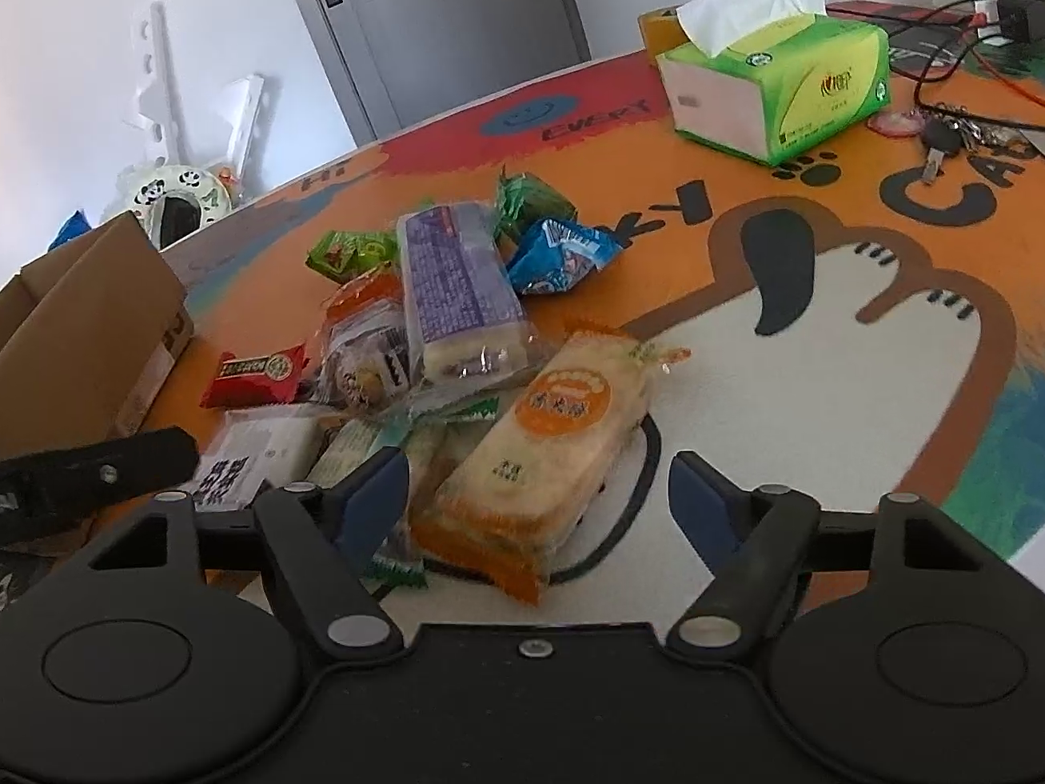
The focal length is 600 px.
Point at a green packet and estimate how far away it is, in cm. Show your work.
Pixel: (525, 198)
Edge pixels: (496, 206), (574, 206)
Size in the image = 574 - 496 = 78 px
True size ~ 4.0 cm
Distance from the camera = focal length * true size / size in the image = 600 * 4.0 / 78 = 30.8 cm
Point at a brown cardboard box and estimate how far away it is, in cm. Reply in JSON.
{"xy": [68, 357], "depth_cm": 24.5}
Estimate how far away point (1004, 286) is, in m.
0.194
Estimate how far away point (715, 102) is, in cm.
33.0
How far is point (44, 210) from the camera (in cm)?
163.4
